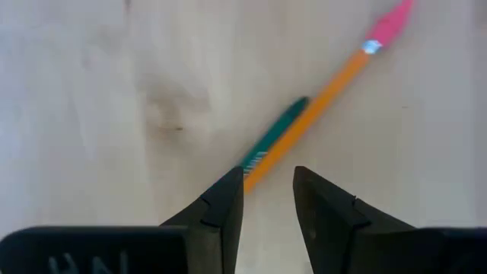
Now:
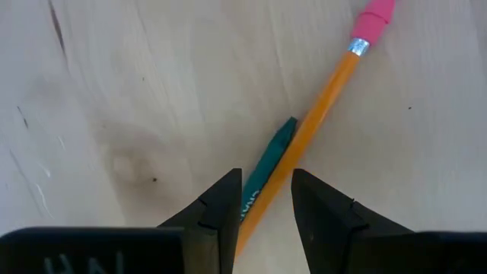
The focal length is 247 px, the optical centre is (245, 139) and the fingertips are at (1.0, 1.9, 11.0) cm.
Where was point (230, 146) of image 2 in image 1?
[248, 109]
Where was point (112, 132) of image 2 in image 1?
[151, 81]
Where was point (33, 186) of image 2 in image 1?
[75, 119]
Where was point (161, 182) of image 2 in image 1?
[186, 131]
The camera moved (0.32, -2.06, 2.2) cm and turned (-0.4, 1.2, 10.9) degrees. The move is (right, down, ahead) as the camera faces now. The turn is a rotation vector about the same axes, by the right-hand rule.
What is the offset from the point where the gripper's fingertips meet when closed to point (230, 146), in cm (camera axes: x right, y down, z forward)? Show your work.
In image 1: (248, 109)
Lens distortion: small
Corrected for the turn = (248, 109) rotated by (0.4, -1.2, -10.9) degrees = (237, 108)
Shift in y = 108 - 146 = -38 px
Pixels from centre = 108 - 139 = -31 px
Depth = (focal length * move down - pixels from centre * move ahead) / shift = (247 * (-2.06) - (-31) * 2.2) / (-38) = (-508.82 - (-68.2)) / (-38) = -440.62 / (-38) = 11.6 cm
Right of the camera = (x - centre x) * depth / focal length = (230 - 245) * 11.6 / 247 = -0.7 cm
Down from the camera = (y - centre y) * depth / focal length = (146 - 139) * 11.6 / 247 = 0.3 cm
Offset = (right, down, depth) - fingertips = (-0.7, 0.3, 11.6) - (1.0, 1.9, 11.0) = (-1.7, -1.6, 0.6) cm
Between the fingers? maybe
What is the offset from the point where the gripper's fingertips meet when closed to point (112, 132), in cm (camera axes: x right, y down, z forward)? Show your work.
In image 1: (151, 81)
Lens distortion: small
Corrected for the turn = (151, 81) rotated by (0.4, -1.2, -10.9) degrees = (135, 98)
Shift in y = 98 - 132 = -34 px
Pixels from centre = 98 - 139 = -41 px
Depth = (focal length * move down - pixels from centre * move ahead) / shift = (247 * (-2.06) - (-41) * 2.2) / (-34) = (-508.82 - (-90.2)) / (-34) = -418.62 / (-34) = 12.3 cm
Right of the camera = (x - centre x) * depth / focal length = (112 - 245) * 12.3 / 247 = -6.6 cm
Down from the camera = (y - centre y) * depth / focal length = (132 - 139) * 12.3 / 247 = -0.3 cm
Offset = (right, down, depth) - fingertips = (-6.6, -0.3, 12.3) - (1.0, 1.9, 11.0) = (-7.6, -2.2, 1.3) cm
Between the fingers? no
